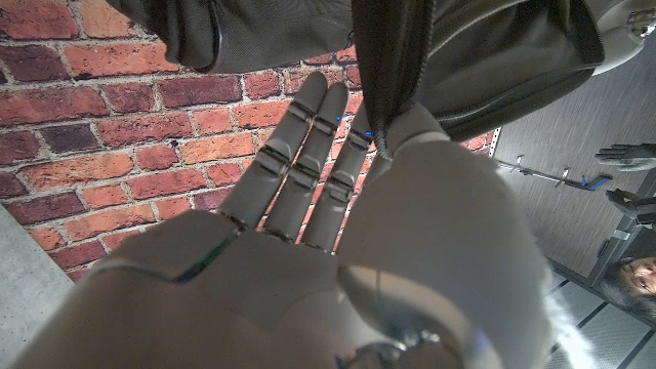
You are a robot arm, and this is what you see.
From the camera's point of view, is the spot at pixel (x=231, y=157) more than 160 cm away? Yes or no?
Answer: No.
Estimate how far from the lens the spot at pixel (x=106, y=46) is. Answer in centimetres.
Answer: Approx. 48.1 cm.
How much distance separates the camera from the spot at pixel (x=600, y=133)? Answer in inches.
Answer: Approx. 56.6 in.
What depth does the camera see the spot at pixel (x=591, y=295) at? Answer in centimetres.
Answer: Approx. 162.7 cm.
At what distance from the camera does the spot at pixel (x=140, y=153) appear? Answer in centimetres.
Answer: Approx. 57.6 cm.
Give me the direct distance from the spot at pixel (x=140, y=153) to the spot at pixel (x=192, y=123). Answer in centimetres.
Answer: Approx. 14.3 cm.
